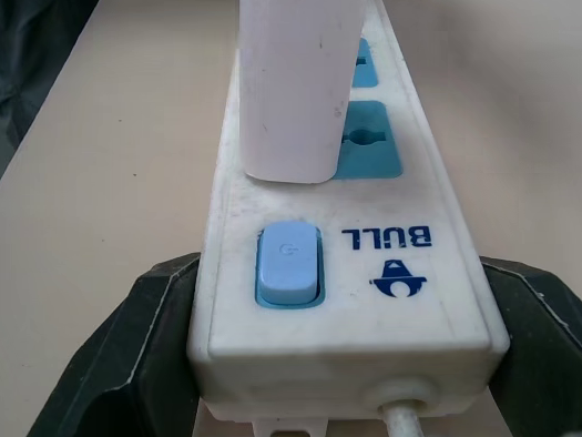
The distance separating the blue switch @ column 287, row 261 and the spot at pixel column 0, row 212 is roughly 11 cm.
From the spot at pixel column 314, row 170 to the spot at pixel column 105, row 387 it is 6 cm.
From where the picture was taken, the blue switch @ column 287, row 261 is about 8 cm away.
